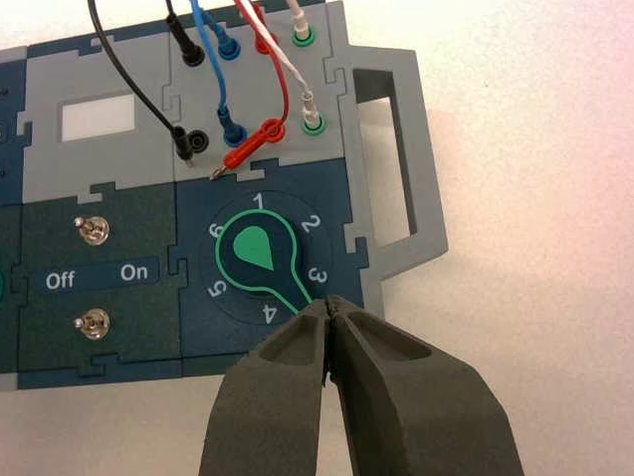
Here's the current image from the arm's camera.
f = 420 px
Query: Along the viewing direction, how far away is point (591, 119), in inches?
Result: 11.9in
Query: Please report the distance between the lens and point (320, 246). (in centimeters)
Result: 22.3cm
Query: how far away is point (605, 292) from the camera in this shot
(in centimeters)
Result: 28.3cm
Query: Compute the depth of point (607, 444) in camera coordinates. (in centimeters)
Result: 26.8cm
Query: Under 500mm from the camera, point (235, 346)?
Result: yes
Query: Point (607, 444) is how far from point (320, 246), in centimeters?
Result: 22.3cm
